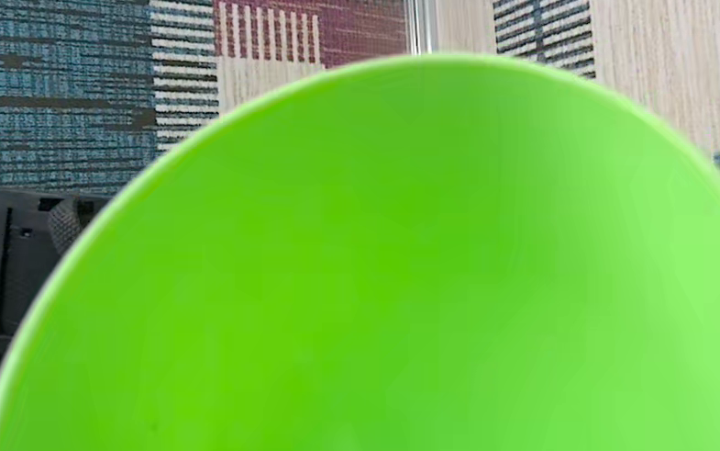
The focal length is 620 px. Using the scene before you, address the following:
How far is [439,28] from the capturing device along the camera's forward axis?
0.878m

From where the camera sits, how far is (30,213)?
246 millimetres

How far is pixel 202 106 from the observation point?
763mm

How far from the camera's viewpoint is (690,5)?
1.721 feet

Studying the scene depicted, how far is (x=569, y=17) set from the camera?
655 mm

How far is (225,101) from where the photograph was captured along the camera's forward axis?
77.6 centimetres

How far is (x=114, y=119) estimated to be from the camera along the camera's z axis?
720 millimetres

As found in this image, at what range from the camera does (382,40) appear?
0.881 meters

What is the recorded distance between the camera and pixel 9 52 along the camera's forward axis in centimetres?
67.4
